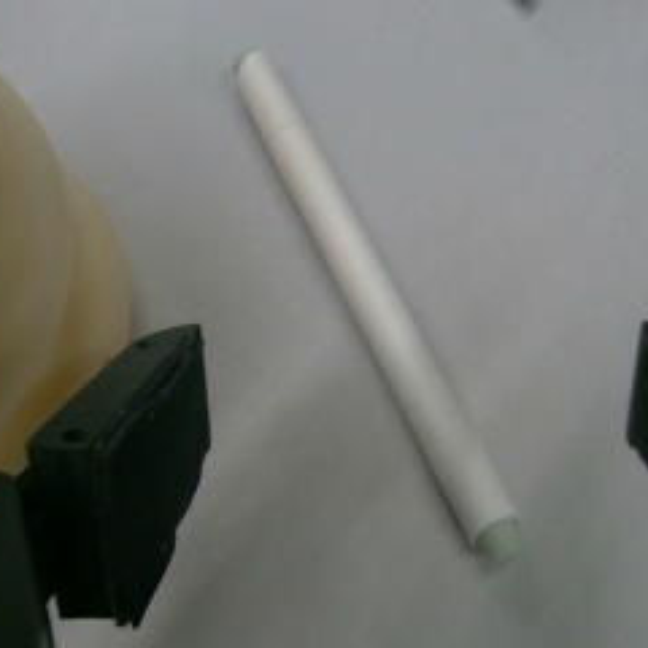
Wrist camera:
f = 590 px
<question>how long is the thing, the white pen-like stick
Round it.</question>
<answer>6 inches</answer>
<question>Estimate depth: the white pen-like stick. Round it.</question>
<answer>5 inches</answer>
